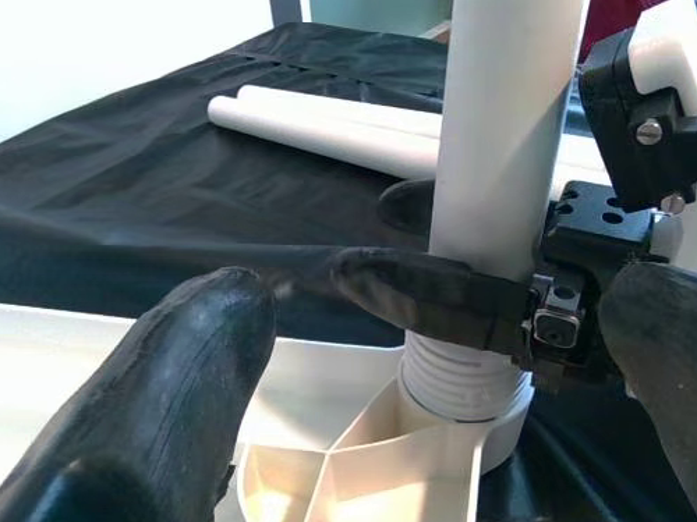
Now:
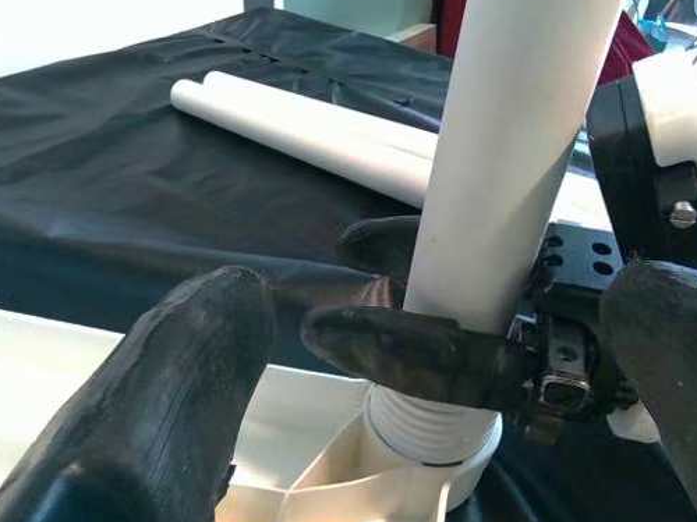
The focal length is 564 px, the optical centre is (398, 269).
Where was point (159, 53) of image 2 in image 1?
[197, 76]
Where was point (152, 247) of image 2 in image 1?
[199, 250]
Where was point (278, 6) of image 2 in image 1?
[306, 19]
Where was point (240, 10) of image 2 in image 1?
[269, 28]
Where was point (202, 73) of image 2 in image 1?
[236, 88]
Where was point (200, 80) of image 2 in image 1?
[234, 94]
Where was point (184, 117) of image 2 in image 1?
[222, 131]
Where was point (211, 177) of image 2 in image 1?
[250, 182]
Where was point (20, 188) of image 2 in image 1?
[79, 210]
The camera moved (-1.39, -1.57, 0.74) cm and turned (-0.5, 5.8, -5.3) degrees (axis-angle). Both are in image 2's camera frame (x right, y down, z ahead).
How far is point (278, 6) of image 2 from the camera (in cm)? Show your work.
Same point in image 1: (306, 19)
Lens distortion: small
Corrected for the turn = (306, 19) rotated by (0.5, -5.8, 5.3) degrees = (270, -2)
Shift in x = 270 - 278 = -8 px, too small to triangulate
Depth by eye ≈ 87.3 cm
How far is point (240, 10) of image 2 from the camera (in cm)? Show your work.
Same point in image 1: (269, 28)
Lens distortion: small
Corrected for the turn = (269, 28) rotated by (0.5, -5.8, 5.3) degrees = (231, 2)
Shift in x = 231 - 240 = -9 px, too small to triangulate
Depth by eye ≈ 81.2 cm
